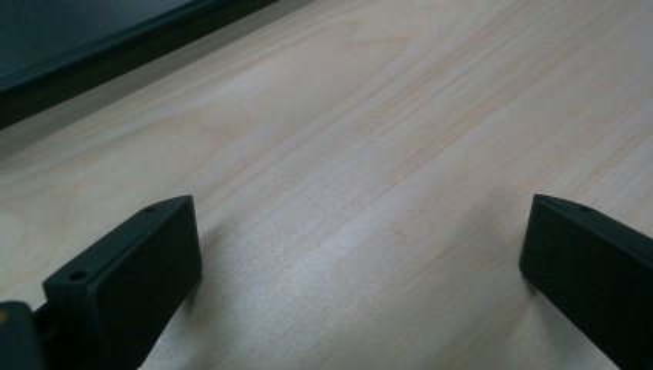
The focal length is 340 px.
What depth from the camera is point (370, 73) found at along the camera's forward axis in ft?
0.453

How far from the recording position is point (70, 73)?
0.410 ft

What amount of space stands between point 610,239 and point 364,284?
5.9 centimetres

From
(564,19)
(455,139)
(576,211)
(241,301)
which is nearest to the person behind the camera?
(576,211)

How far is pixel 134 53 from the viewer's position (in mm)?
135

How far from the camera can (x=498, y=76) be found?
5.40 inches

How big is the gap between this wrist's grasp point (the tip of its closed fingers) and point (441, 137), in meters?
0.042

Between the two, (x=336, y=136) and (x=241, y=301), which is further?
(x=336, y=136)

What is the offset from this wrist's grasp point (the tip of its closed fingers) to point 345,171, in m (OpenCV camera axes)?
(-0.003, -0.012, 0.003)

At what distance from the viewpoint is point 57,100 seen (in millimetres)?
131

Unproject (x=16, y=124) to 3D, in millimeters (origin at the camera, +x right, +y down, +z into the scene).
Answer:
(-119, -23, 127)

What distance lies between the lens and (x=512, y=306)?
0.315 ft

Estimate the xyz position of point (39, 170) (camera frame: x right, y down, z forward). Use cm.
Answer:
(-10.2, -0.5, 11.8)

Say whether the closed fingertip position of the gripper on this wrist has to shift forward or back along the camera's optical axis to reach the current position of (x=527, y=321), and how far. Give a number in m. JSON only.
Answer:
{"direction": "back", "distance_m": 0.020}

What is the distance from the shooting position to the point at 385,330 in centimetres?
9.3

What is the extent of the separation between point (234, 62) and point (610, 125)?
0.492 feet

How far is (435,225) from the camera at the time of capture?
4.23 inches

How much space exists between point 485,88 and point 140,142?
0.135 metres

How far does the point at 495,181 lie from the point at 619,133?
55mm

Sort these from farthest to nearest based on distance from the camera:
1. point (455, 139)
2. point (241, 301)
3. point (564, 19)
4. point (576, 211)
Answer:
point (564, 19) > point (455, 139) > point (241, 301) > point (576, 211)

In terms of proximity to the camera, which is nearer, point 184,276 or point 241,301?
point 184,276

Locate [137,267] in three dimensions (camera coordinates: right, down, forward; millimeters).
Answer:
(-35, 15, 61)

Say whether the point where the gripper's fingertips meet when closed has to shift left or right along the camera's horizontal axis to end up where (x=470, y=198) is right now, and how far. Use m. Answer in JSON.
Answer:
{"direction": "right", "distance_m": 0.039}

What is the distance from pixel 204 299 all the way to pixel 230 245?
0.056 ft

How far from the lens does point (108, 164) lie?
119mm

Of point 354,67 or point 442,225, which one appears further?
point 354,67

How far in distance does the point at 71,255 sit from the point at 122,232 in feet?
0.182
